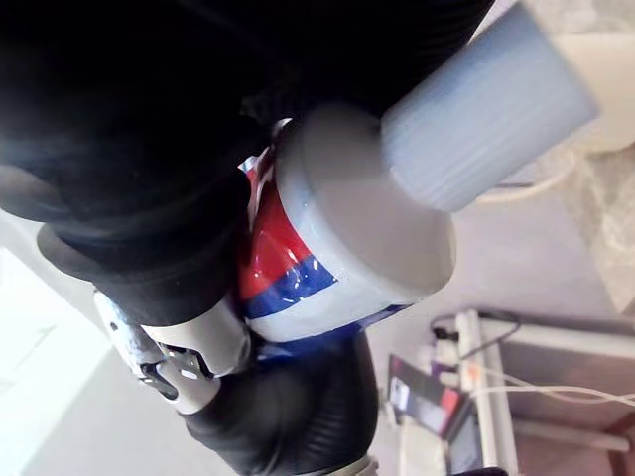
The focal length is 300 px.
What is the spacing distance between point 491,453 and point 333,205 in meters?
0.87

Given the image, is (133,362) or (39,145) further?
(133,362)

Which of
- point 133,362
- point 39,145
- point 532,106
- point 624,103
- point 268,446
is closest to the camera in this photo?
point 39,145

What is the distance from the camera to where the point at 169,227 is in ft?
0.23

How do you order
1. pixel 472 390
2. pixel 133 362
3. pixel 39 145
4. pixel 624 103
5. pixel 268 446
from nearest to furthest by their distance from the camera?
1. pixel 39 145
2. pixel 133 362
3. pixel 268 446
4. pixel 624 103
5. pixel 472 390

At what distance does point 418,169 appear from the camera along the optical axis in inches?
3.11

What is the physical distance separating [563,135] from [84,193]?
0.10 metres

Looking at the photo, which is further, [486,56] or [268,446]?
[268,446]

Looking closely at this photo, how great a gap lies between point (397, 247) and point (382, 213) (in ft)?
0.03

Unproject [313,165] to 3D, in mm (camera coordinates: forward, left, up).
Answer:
(76, -1, 21)

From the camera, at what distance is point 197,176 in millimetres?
61

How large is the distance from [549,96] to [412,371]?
3.086ft

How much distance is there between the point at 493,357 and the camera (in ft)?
2.66

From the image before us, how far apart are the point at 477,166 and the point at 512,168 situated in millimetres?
10

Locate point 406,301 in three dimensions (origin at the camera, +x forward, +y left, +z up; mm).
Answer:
(85, -27, -15)

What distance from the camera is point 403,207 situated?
0.274 ft

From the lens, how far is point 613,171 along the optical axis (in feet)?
0.64

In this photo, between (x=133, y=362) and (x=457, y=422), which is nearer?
(x=133, y=362)

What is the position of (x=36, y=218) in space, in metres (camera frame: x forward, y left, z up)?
(0.056, 0.052, 0.005)

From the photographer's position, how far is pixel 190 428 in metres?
0.15

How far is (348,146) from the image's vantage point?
0.255 ft

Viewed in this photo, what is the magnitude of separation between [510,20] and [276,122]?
5.5 centimetres

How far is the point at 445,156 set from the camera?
0.07 metres
